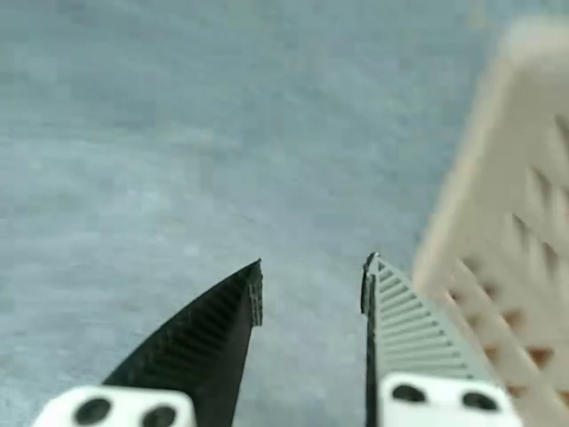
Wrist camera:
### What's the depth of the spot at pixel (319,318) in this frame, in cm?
About 21.4 cm

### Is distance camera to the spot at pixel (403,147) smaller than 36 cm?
Yes

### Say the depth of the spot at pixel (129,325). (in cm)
About 22.0 cm

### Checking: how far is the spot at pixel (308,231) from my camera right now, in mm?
About 193 mm

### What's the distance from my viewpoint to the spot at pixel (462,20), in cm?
About 15.1 cm

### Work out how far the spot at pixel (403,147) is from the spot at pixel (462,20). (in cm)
About 5.2 cm

